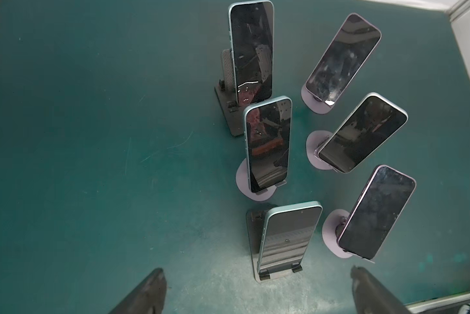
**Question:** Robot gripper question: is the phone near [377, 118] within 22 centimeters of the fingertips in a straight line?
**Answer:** no

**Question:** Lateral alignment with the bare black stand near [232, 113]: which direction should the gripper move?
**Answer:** left

